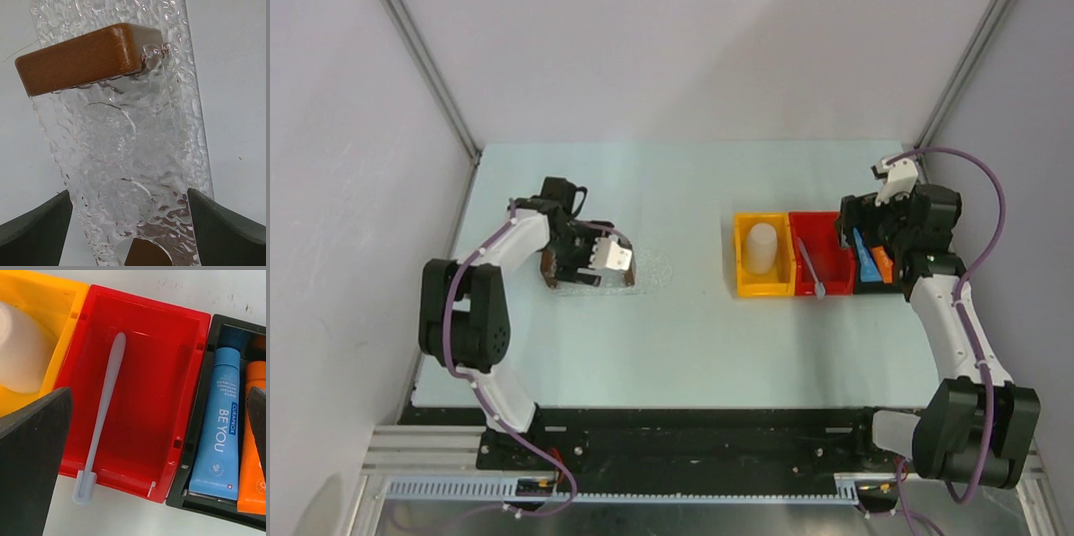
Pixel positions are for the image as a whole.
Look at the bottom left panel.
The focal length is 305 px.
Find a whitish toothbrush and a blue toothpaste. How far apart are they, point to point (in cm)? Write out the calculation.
Whitish toothbrush: pixel (103, 404), depth ≈ 30.9 cm
Blue toothpaste: pixel (220, 428), depth ≈ 29.4 cm
Gap in the image plane ≈ 11.7 cm
Depth gap = 30.9 - 29.4 = 1.5 cm
Distance = √(gap in the image plane² + depth gap²) = √(11.7² + 1.5²) = 11.8 cm
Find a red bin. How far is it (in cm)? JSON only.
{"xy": [158, 319], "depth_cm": 31.1}
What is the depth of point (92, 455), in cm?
28.0
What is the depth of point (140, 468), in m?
0.293
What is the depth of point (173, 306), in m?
0.295
